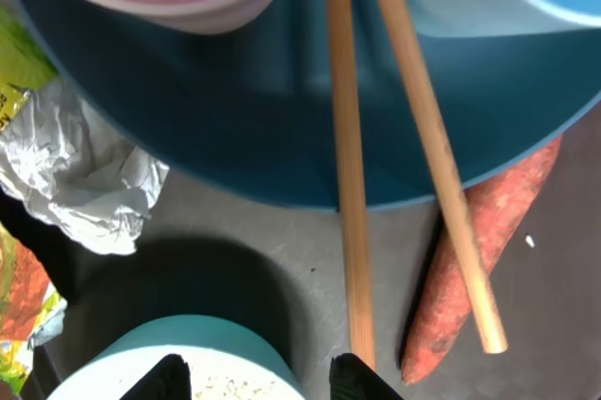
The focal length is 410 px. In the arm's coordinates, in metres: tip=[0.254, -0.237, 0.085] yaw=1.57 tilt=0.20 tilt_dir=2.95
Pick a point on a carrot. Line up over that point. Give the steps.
Carrot: pixel (499, 197)
Going straight down, the gripper lands at: (246, 253)
Gap right in the image ~ 0.093 m
Gap up in the image ~ 0.030 m
Image right, in the arm's axes = (cos(yaw), sin(yaw)) = (cos(1.57), sin(1.57)) = (0.001, 1.000)
Image up, in the arm's axes = (-sin(yaw), cos(yaw)) = (-1.000, 0.001)
Move = gap right * image right + gap up * image up = 0.093 * (0.001, 1.000) + 0.030 * (-1.000, 0.001) = (-0.030, 0.093) m
Target = tip + move = (0.254, -0.237) + (-0.030, 0.093) = (0.224, -0.144) m
Length of the move = sqrt((-0.030)**2 + 0.093**2) = 0.098 m
Lined up to begin with (within 0.02 m)? 0.098 >= 0.02, so no
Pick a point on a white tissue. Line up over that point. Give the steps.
White tissue: pixel (81, 175)
Going straight down, the gripper lands at: (246, 253)
Gap right in the image ~ -0.058 m
Gap up in the image ~ 0.038 m
Image right, in the arm's axes = (cos(yaw), sin(yaw)) = (cos(1.57), sin(1.57)) = (0.001, 1.000)
Image up, in the arm's axes = (-sin(yaw), cos(yaw)) = (-1.000, 0.001)
Move = gap right * image right + gap up * image up = -0.058 * (0.001, 1.000) + 0.038 * (-1.000, 0.001) = (-0.038, -0.058) m
Target = tip + move = (0.254, -0.237) + (-0.038, -0.058) = (0.216, -0.295) m
Length of the move = sqrt((-0.038)**2 + (-0.058)**2) = 0.069 m
Lined up to begin with (within 0.02 m)? 0.069 >= 0.02, so no
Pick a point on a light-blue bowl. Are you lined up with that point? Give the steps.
Light-blue bowl: pixel (200, 337)
Going straight down, the gripper lands at: (246, 253)
Gap right in the image ~ -0.018 m
Gap up in the image ~ -0.022 m
Image right, in the arm's axes = (cos(yaw), sin(yaw)) = (cos(1.57), sin(1.57)) = (0.001, 1.000)
Image up, in the arm's axes = (-sin(yaw), cos(yaw)) = (-1.000, 0.001)
Move = gap right * image right + gap up * image up = -0.018 * (0.001, 1.000) + (-0.022) * (-1.000, 0.001) = (0.022, -0.018) m
Target = tip + move = (0.254, -0.237) + (0.022, -0.018) = (0.276, -0.255) m
Length of the move = sqrt(0.022**2 + (-0.018)**2) = 0.028 m
Lined up (within 0.02 m)? 0.028 >= 0.02, so no
